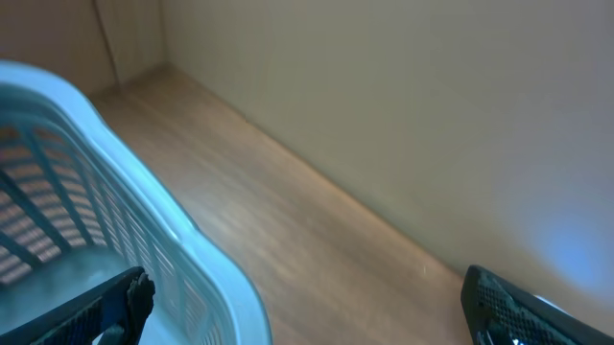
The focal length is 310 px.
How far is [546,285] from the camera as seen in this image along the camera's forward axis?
477 mm

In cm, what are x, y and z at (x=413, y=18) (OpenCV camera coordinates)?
(11.8, -17.2, 34.4)

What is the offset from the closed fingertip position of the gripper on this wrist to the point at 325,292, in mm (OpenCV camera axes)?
(29, 149, 378)

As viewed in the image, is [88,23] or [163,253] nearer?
[163,253]

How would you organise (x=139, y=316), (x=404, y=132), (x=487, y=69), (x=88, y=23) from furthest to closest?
(x=88, y=23) → (x=404, y=132) → (x=487, y=69) → (x=139, y=316)

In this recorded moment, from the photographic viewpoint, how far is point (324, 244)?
51.7 centimetres

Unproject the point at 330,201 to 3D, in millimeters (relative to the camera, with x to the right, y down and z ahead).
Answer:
(42, 52, 567)

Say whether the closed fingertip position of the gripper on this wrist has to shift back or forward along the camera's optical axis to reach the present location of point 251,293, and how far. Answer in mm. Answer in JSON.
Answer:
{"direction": "forward", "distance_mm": 84}

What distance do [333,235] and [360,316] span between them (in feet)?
0.436

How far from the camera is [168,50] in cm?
62.5

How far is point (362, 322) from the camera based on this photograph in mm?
462

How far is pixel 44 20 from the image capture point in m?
0.435

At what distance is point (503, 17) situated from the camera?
0.982ft

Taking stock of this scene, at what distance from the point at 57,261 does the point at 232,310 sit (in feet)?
1.080

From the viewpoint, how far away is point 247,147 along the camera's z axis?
0.589 meters

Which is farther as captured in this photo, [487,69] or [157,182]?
[487,69]

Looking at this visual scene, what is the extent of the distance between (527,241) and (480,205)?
83 mm

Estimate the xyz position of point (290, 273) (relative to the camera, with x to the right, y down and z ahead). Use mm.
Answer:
(-26, 154, 476)

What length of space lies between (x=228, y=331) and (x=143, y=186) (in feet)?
0.344

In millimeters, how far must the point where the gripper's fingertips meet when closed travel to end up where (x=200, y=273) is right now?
112

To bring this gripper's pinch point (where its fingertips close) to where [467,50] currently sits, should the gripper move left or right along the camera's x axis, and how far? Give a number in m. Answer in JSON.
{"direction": "right", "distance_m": 0.174}

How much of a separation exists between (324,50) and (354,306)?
14.92 inches

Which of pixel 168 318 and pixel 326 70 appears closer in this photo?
pixel 168 318

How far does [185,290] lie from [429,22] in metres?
0.355

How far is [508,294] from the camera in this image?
2.90 inches

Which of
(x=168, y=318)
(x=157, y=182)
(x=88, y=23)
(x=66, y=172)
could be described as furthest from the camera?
(x=88, y=23)

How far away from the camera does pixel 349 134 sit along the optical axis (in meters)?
0.506
